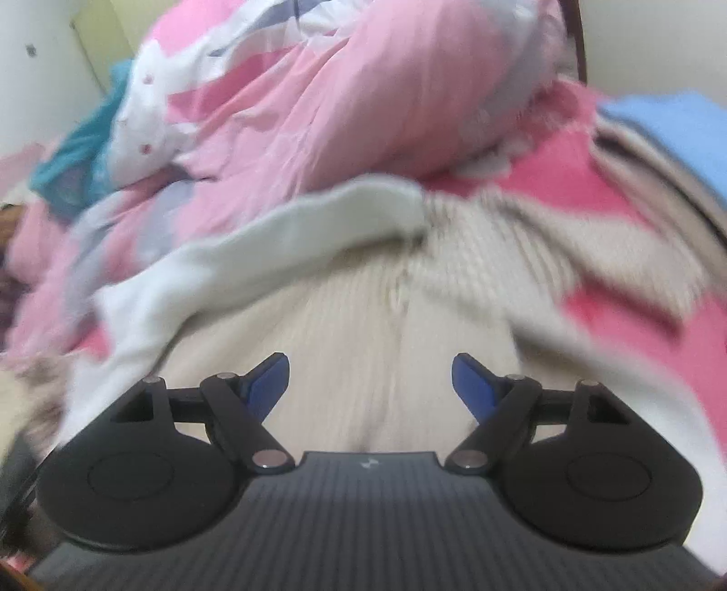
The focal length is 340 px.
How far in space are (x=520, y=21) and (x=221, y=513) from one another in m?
0.54

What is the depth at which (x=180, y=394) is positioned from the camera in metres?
0.08

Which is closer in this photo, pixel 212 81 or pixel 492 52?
pixel 492 52

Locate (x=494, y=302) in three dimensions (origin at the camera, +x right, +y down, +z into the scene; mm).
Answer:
(94, 8, 246)

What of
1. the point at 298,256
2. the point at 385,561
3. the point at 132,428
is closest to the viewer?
the point at 385,561

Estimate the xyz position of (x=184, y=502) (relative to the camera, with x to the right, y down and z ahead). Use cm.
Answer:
(-3.0, 3.4, 4.0)

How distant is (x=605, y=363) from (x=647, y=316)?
0.10 metres

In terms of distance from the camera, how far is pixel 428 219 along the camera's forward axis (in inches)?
12.31

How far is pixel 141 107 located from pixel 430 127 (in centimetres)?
55.8

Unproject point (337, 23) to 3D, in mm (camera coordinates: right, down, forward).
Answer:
(-51, -405, 388)

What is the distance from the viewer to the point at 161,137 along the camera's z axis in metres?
0.48

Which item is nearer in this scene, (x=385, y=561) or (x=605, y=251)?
(x=385, y=561)

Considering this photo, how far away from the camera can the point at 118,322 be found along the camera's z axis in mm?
316

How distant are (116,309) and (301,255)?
24.2 centimetres

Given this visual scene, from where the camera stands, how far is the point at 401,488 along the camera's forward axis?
5.0cm

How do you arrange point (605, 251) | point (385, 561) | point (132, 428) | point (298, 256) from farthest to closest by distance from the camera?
point (298, 256), point (605, 251), point (132, 428), point (385, 561)

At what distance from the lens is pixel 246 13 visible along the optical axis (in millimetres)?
410

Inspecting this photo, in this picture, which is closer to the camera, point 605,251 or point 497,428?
point 497,428

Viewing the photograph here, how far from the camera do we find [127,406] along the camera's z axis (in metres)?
0.07

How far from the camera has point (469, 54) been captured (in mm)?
295

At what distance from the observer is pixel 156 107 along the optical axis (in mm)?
466

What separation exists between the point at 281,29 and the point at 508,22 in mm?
338

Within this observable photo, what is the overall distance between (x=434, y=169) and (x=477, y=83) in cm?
12.1
